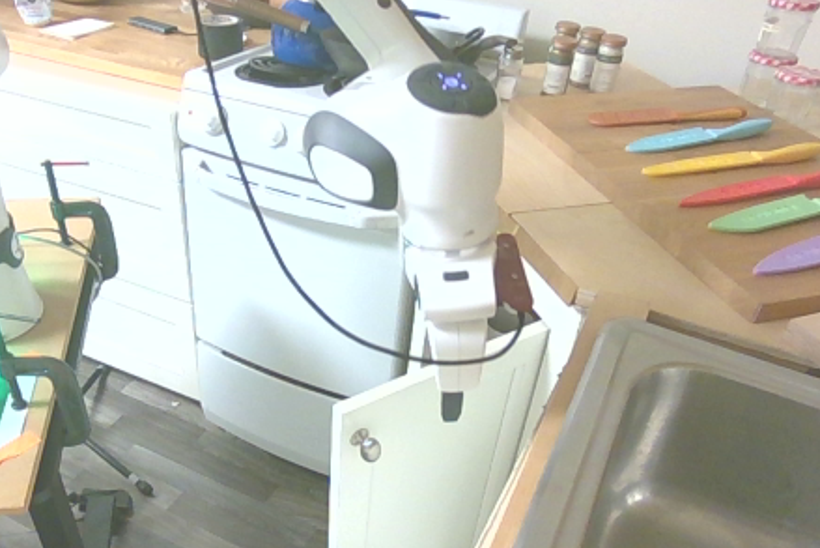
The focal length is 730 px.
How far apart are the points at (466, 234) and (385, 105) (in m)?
0.124
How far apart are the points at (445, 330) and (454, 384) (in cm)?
5.7
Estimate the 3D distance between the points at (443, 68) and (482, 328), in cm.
21.2
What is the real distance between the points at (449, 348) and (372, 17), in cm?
30.6
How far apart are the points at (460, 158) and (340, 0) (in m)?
0.216
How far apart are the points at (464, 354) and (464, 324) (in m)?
0.027
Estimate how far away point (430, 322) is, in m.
0.629
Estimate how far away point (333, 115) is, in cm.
61.0
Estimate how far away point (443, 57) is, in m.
0.667
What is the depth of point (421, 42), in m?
0.668
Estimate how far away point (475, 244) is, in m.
0.623
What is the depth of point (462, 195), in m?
0.582
